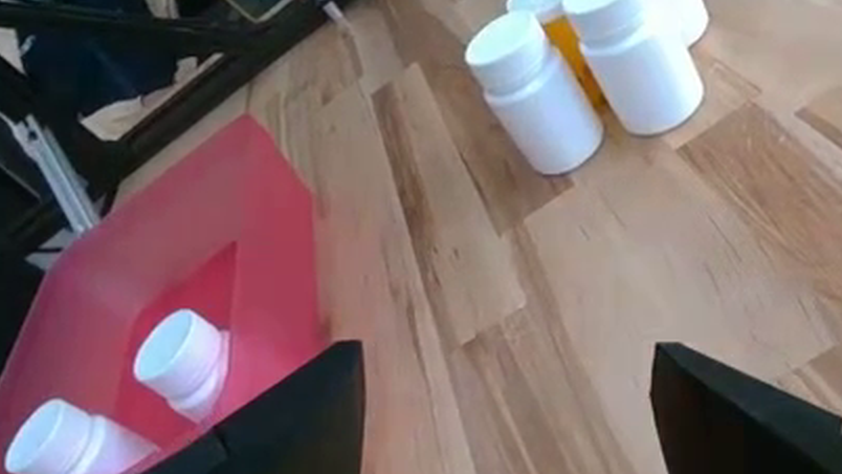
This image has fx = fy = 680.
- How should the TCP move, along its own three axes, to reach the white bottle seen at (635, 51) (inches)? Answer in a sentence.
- Relative to the gripper's fingertips, the white bottle seen at (635, 51) is positioned 2.5 in to the right, 1.3 in up and 7.9 in forward.
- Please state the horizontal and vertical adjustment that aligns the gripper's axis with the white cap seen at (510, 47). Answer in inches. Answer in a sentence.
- The sideways and vertical offset from the gripper's axis to the white cap seen at (510, 47) is 0.5 in to the right and 1.4 in up.
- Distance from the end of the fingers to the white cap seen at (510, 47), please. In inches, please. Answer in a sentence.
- The Euclidean distance from the gripper fingertips to the white cap seen at (510, 47) is 8.4 in.
